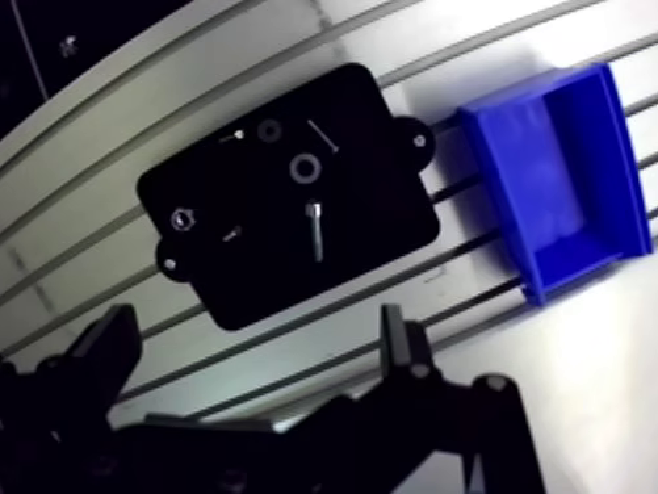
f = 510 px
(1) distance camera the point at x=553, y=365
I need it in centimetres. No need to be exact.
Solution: around 43 centimetres
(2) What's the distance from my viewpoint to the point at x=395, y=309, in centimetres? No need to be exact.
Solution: around 16 centimetres
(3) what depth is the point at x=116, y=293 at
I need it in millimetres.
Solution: around 427 millimetres
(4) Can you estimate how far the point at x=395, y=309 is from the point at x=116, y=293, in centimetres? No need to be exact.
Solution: around 34 centimetres
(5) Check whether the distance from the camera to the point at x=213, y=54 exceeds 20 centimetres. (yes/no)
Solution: yes
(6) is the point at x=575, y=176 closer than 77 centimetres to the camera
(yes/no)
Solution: yes
